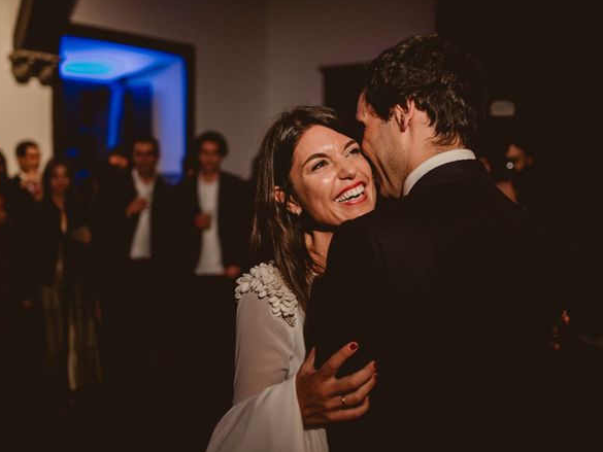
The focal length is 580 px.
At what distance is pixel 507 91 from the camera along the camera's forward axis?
504cm

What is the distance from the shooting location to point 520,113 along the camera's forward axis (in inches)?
195

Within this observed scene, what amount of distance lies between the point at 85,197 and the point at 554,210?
126 inches

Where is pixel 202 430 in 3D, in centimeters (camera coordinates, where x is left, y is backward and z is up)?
(58, -341, -120)

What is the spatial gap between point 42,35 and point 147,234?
182 centimetres

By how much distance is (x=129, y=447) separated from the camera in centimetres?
321

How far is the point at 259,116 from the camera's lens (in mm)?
7135

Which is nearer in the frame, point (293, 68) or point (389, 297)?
point (389, 297)

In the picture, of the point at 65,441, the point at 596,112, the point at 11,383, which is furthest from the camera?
the point at 596,112

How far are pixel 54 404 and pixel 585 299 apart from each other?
10.9 ft

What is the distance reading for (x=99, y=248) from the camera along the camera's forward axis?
4084 millimetres

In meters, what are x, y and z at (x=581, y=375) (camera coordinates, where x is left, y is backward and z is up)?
(-1.39, -2.86, -0.74)

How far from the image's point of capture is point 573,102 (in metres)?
4.77

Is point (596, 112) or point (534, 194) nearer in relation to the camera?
point (534, 194)

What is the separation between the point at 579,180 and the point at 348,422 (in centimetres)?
418

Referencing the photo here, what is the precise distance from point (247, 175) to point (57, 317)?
3.60 metres

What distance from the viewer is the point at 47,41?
474 cm

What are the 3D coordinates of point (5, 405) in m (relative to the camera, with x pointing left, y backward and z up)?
(1.91, -3.76, -1.16)

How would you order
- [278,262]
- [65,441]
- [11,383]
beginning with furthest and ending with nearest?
[11,383], [65,441], [278,262]

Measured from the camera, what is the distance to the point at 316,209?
1.60m

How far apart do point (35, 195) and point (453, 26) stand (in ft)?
12.7

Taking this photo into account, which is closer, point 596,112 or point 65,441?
point 65,441

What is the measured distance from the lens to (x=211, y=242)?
4751mm
